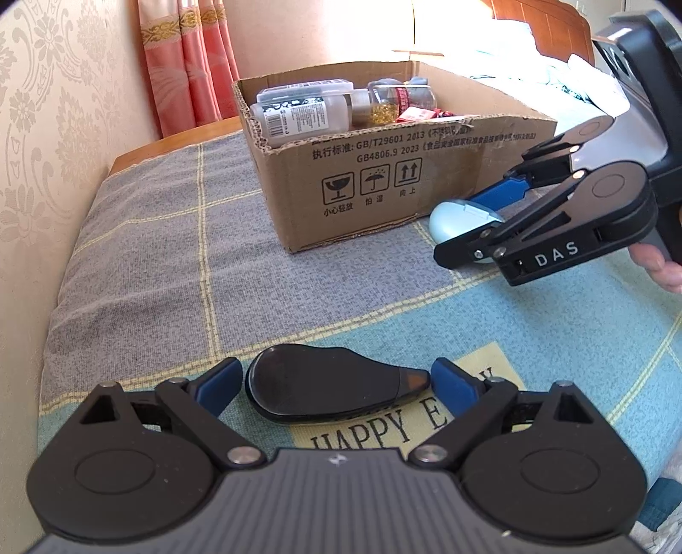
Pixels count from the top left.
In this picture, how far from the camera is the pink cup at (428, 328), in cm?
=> I don't see any pink cup in this image.
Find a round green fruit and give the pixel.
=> I don't see any round green fruit in this image.
